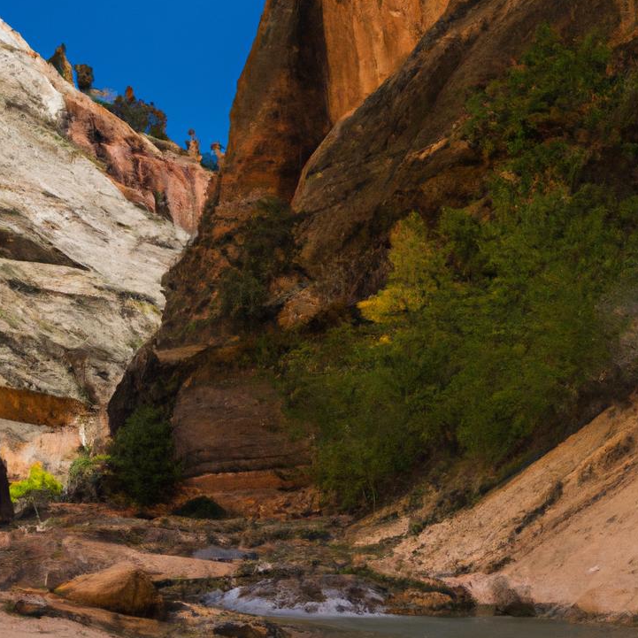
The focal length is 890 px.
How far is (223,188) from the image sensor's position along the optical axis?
1628 inches

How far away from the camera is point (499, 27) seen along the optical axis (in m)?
25.8

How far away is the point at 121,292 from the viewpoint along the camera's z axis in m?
63.7

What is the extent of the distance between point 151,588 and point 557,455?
7026 millimetres

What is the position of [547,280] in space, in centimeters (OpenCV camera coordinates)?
(359, -62, 1429)

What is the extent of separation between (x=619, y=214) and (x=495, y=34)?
11.1 meters

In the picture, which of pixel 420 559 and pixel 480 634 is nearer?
pixel 480 634

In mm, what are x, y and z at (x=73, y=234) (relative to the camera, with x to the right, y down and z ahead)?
(-19018, -6523, 68214)

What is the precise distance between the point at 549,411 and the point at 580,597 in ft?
20.3

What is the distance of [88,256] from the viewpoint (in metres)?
67.1

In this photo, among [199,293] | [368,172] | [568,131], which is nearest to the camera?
[568,131]

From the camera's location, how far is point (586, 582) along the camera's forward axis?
32.3 feet

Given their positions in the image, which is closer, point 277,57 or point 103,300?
point 277,57

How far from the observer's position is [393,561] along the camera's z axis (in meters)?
14.7

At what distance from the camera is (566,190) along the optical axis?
18829 millimetres

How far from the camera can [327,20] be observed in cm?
3986

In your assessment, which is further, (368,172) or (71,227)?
(71,227)

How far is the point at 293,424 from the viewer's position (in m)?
28.2

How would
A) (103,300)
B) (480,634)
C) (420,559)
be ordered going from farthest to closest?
(103,300) > (420,559) > (480,634)

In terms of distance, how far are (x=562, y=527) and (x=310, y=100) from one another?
33.1 meters

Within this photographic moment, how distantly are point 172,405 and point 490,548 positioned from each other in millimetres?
22700

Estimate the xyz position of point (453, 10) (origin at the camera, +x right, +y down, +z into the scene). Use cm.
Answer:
(436, -1004, 2917)

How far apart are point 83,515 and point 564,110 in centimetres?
1864
